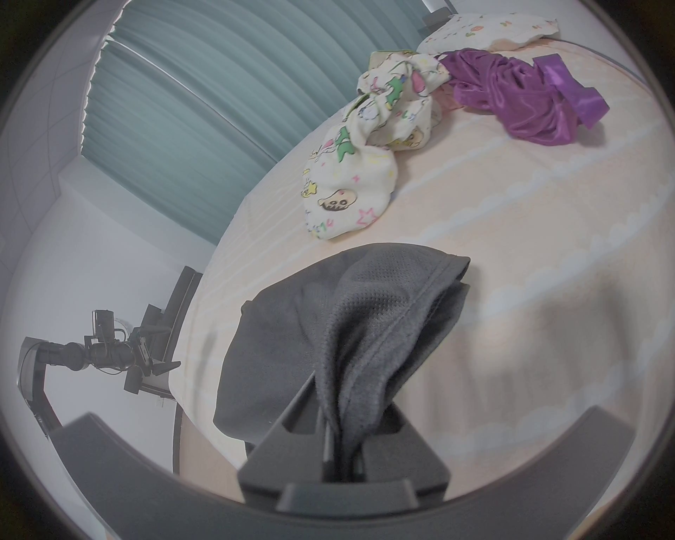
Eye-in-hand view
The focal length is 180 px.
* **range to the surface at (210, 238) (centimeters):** 222.0
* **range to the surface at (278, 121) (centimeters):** 115.8
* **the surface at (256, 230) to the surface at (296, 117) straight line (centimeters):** 123.1
